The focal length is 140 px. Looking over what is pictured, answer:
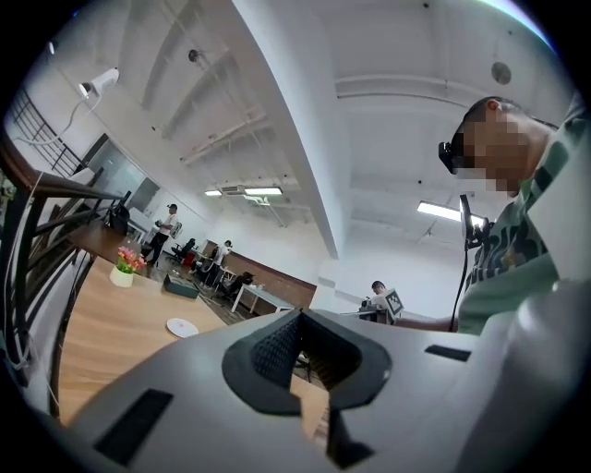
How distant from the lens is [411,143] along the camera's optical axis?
1.48 meters

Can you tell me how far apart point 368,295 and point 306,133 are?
3.06 metres

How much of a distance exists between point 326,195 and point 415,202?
1.96 meters

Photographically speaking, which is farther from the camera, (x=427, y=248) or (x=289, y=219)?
(x=289, y=219)

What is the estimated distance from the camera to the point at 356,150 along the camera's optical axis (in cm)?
203.2

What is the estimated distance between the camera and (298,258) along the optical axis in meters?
3.79

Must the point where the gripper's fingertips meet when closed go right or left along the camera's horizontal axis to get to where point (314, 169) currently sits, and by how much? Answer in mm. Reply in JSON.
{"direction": "right", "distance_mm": 156}

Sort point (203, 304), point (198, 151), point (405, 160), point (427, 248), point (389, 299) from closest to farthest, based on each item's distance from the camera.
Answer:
point (389, 299) < point (203, 304) < point (405, 160) < point (427, 248) < point (198, 151)

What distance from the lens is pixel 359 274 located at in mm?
2942

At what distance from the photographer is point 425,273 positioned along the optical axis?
2368 millimetres

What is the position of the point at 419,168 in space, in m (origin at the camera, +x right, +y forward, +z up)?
(2.031, 1.719, 1.172)

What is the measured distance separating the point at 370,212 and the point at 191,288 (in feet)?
11.31

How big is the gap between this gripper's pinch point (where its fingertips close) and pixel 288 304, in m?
3.48

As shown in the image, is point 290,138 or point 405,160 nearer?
point 290,138

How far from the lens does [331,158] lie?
1.53 m

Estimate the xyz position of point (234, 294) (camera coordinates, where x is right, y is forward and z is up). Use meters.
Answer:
(-1.575, 3.184, -1.381)

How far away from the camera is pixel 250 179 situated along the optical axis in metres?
3.86

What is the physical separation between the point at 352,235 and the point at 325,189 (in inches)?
87.17

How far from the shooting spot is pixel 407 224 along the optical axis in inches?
103.51

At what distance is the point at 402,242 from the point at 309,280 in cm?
244.6

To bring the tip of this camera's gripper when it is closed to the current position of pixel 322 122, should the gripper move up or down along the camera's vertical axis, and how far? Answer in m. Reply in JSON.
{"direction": "up", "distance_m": 1.243}

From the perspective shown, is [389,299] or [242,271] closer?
[389,299]

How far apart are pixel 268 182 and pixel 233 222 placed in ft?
9.17

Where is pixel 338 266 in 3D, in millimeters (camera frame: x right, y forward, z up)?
(939, 3069, -625)

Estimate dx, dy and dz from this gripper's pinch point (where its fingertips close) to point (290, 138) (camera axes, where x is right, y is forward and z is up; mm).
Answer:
(-62, 863, 864)

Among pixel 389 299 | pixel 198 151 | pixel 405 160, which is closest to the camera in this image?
pixel 389 299

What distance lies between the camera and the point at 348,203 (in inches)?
107.25
